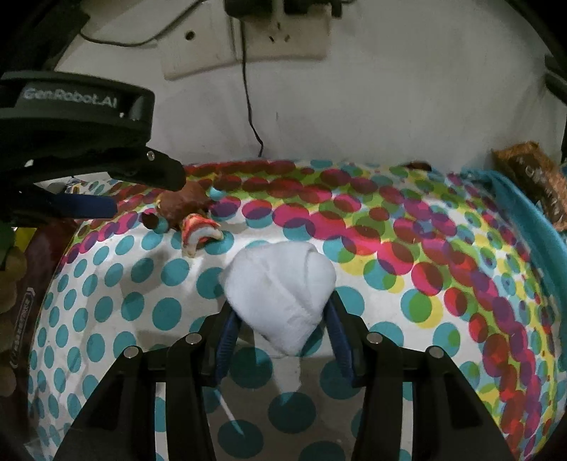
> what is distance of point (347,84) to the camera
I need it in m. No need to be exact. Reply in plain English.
I'd say 0.16 m.
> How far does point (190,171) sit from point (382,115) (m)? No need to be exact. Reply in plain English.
I'd say 0.23 m.
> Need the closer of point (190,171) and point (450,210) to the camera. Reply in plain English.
Point (450,210) is nearer the lens.
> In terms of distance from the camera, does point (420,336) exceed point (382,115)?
No.
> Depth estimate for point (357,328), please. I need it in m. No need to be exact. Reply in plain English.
The camera is 0.08 m from point (357,328).
